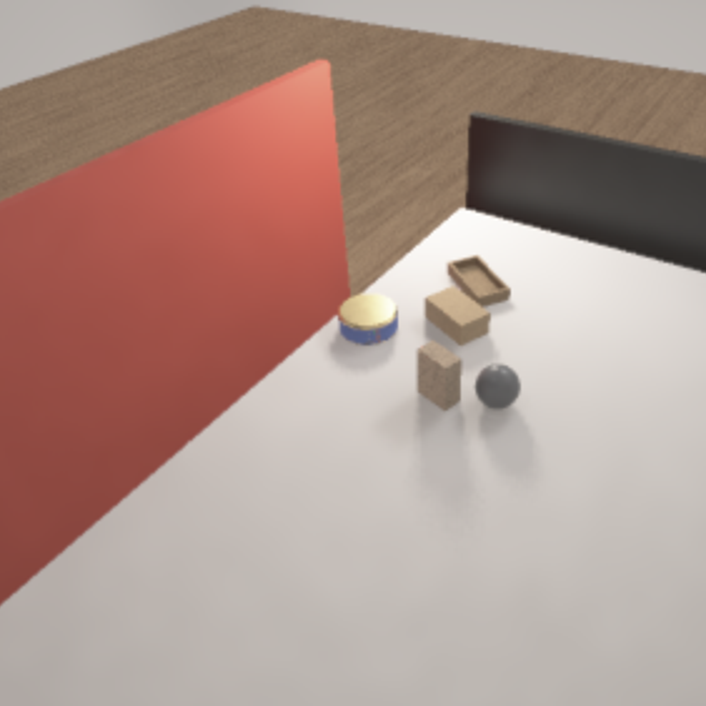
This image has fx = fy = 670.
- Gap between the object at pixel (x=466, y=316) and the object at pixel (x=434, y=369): 3 inches
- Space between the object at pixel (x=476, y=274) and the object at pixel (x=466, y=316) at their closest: 1 inch
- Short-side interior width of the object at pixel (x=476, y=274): 2 inches
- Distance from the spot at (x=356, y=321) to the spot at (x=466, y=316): 6 inches
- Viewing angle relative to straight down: 51°
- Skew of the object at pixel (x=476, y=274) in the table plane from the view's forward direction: 16°
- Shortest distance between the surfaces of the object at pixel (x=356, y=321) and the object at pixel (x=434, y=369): 4 inches
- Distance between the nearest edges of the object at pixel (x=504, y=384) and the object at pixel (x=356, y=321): 6 inches
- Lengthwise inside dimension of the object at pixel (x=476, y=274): 4 inches
